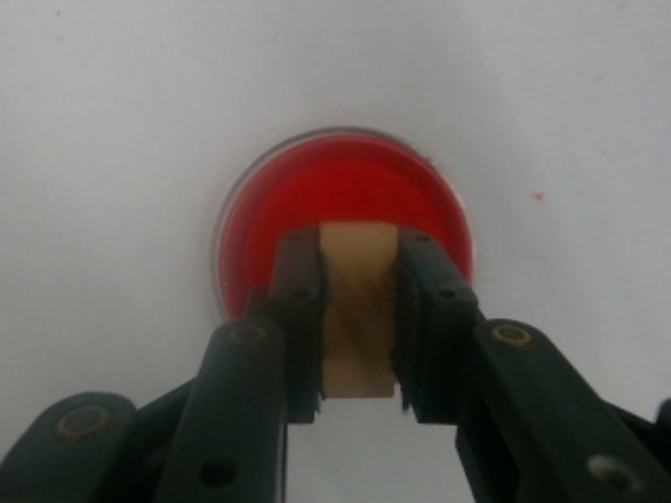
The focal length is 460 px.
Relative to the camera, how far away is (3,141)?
128 millimetres

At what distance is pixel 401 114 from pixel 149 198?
0.275ft

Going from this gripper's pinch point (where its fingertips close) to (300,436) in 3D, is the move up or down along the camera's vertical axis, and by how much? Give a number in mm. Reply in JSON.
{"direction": "down", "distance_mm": 56}

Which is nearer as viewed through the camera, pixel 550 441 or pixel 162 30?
pixel 550 441

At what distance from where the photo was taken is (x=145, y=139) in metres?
0.135

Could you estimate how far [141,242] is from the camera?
138 millimetres

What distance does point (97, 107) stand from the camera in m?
0.132

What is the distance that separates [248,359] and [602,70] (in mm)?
160

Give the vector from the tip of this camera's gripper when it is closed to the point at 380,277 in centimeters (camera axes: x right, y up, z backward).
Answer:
(0.6, 0.1, 1.6)

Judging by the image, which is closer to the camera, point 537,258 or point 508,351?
point 508,351

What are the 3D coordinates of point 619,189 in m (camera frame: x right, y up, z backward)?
(0.101, 0.022, -0.166)

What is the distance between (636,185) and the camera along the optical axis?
0.547 ft

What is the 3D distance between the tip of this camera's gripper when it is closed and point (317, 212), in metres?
0.031

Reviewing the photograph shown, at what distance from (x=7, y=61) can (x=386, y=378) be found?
0.137m

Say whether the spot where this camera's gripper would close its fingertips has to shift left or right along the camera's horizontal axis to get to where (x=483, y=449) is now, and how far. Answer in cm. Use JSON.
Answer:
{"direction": "right", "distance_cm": 1.9}

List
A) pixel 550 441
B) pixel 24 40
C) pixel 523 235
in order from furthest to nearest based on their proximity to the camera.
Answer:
1. pixel 523 235
2. pixel 24 40
3. pixel 550 441

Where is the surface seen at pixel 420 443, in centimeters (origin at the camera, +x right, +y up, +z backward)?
(3.0, -6.8, -16.1)

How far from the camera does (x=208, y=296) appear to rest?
143 mm

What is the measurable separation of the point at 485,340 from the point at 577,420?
1.9 centimetres

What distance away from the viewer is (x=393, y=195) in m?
0.139

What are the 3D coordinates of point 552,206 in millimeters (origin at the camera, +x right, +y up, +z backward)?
(75, 16, -162)

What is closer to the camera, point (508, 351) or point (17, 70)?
point (508, 351)

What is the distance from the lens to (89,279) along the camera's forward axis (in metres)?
0.136

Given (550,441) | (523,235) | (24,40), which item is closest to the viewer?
(550,441)

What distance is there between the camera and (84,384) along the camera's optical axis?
139 millimetres

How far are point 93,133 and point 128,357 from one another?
0.070m

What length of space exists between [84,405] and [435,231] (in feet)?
0.353
